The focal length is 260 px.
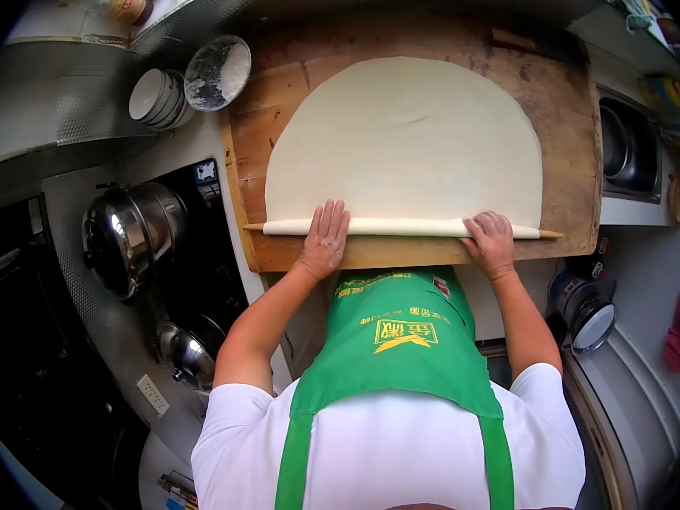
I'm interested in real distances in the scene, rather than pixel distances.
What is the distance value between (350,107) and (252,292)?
1.912 ft

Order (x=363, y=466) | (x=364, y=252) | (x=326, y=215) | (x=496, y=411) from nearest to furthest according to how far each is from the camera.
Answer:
(x=363, y=466)
(x=496, y=411)
(x=326, y=215)
(x=364, y=252)

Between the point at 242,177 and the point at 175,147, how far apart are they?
311 millimetres

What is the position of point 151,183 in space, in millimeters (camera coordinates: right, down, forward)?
(-647, -242, 700)

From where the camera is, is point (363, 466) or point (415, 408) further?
point (415, 408)

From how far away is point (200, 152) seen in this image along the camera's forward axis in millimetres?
645

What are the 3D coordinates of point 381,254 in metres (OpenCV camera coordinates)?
(0.093, -0.001, 0.585)

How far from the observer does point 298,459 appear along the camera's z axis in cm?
18.3

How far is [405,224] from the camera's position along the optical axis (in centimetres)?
54.4

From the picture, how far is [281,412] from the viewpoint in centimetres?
25.3

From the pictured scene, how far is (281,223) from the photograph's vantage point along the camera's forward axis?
57.8 centimetres

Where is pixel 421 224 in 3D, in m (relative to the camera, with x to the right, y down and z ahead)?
(0.173, -0.065, 0.538)

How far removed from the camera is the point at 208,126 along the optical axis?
1.993ft

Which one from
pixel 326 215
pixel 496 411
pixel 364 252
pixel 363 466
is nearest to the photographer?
pixel 363 466

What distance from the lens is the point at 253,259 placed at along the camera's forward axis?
0.676 meters

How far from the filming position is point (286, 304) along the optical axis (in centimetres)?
48.1

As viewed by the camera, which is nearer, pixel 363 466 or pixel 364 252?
pixel 363 466

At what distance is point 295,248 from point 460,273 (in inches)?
52.59

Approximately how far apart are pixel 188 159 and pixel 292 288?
53.1 cm

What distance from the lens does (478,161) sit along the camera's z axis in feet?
1.542

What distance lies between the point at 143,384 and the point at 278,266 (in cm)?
79.1

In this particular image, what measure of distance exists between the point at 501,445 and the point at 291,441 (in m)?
0.203
